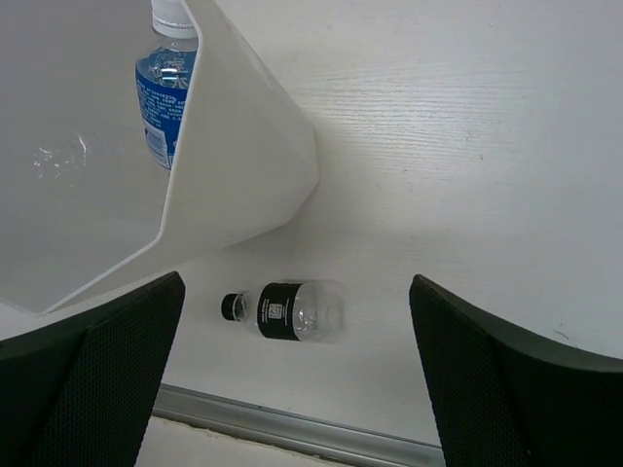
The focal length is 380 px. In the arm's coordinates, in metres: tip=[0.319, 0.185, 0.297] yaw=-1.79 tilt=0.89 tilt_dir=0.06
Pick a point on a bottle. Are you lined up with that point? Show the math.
Bottle: pixel (302, 310)
Where the gripper would land, going straight down: (388, 245)
Error right in the image ≈ -0.078 m
Error up in the image ≈ -0.067 m
Image right, in the arm's axes = (cos(yaw), sin(yaw)) = (cos(-1.79), sin(-1.79)) = (-0.217, -0.976)
Image up, in the arm's axes = (-sin(yaw), cos(yaw)) = (0.976, -0.217)
Move = error right × image right + error up × image up = -0.078 × (-0.217, -0.976) + (-0.067) × (0.976, -0.217) = (-0.048, 0.091) m
Goal = tip + move = (0.319, 0.185) + (-0.048, 0.091) = (0.271, 0.276) m
Distance to move = √((-0.048)² + 0.091²) = 0.103 m
Lined up (within 0.02 m)? 0.103 ≥ 0.02, so no
